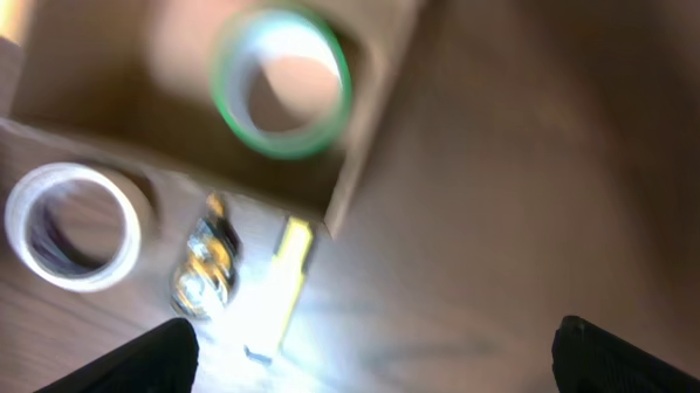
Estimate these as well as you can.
What is the fingertip distance to the tape roll at pixel (32, 232), in metres? Round it. roughly 0.31 metres
I need the approach-axis distance from the fingertips to the yellow highlighter at pixel (279, 288). Use metres. Round it. roughly 0.18 metres
Estimate the left/right move needed to align the gripper with the yellow highlighter at pixel (279, 288). Use metres. Round it. 0.08 metres to the left
